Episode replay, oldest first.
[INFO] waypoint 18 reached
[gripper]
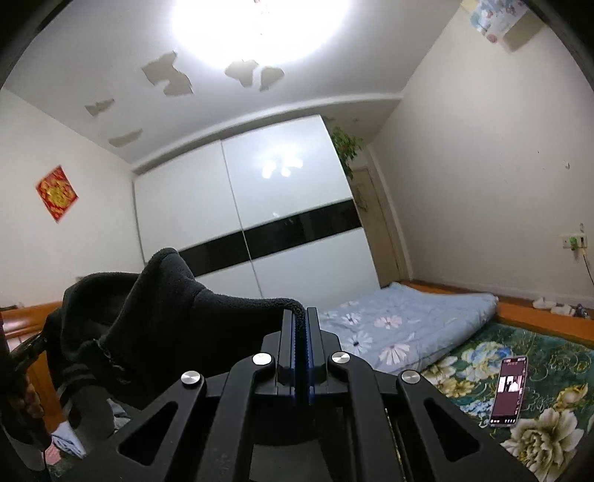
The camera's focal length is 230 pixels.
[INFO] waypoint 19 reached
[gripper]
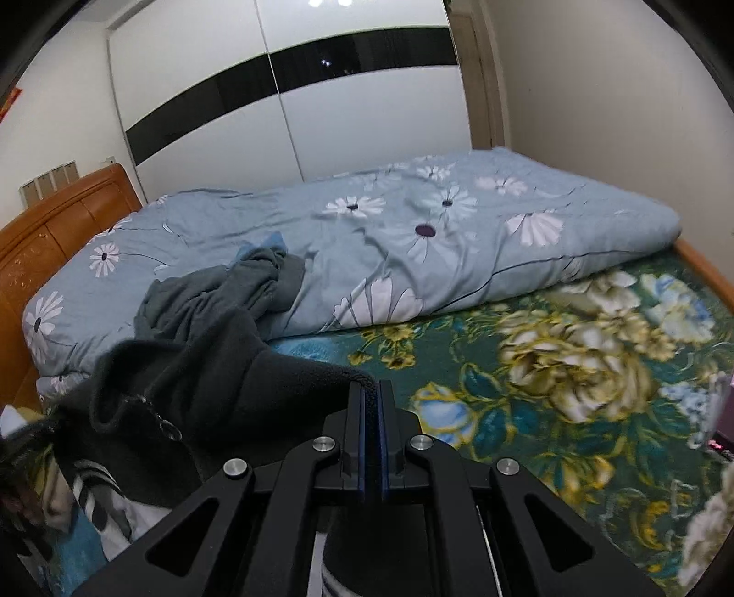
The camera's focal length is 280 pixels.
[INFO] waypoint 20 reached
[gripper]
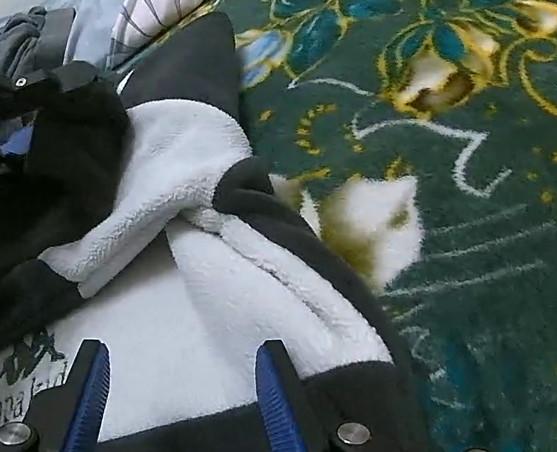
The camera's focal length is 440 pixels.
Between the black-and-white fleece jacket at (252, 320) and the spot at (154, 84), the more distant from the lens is the spot at (154, 84).
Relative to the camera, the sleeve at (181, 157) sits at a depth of 0.18 meters.
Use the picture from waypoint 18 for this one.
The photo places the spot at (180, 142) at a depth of 1.91 meters.
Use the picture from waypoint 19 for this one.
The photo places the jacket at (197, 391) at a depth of 0.13 meters.
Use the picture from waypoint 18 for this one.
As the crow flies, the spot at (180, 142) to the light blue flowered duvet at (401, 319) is 2.41 meters.
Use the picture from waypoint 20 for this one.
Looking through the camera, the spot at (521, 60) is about 0.15 meters away.
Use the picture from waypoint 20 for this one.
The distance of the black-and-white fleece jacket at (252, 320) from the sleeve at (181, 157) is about 0.08 meters.
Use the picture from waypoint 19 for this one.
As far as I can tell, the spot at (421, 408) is 0.29 meters from the camera.
